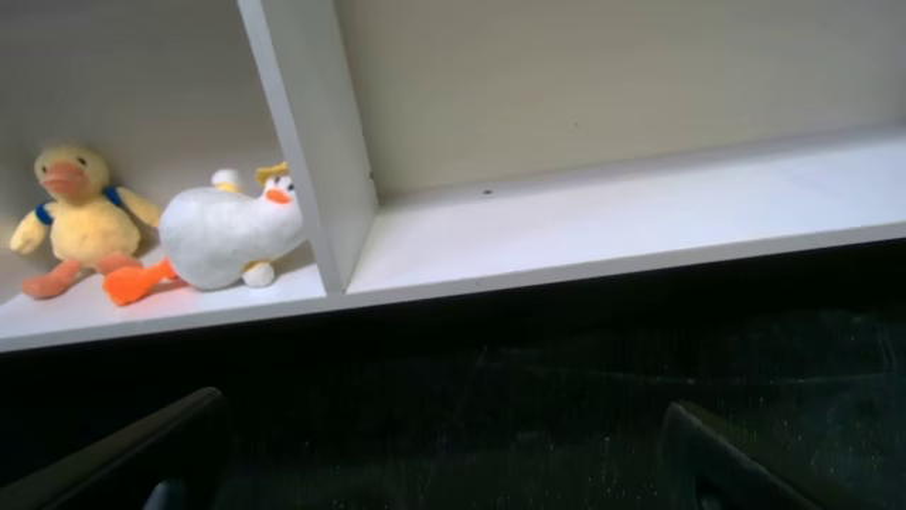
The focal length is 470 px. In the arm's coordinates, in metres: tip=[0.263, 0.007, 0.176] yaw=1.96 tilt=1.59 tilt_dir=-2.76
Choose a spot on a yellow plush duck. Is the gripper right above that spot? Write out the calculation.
Yellow plush duck: pixel (87, 220)
Where the gripper would land: below the image
Gap right in the image ~ -0.330 m
Gap up in the image ~ 0.290 m
Image right, in the arm's axes = (cos(yaw), sin(yaw)) = (cos(1.96), sin(1.96)) = (-0.379, 0.925)
Image up, in the arm's axes = (-sin(yaw), cos(yaw)) = (-0.925, -0.379)
Move = gap right * image right + gap up * image up = -0.330 * (-0.379, 0.925) + 0.290 * (-0.925, -0.379) = (-0.143, -0.415) m
Target = tip + move = (0.263, 0.007) + (-0.143, -0.415) = (0.120, -0.408) m
Length of the move = sqrt((-0.143)**2 + (-0.415)**2) = 0.439 m
Lined up (within 0.02 m)? 0.439 >= 0.02, so no
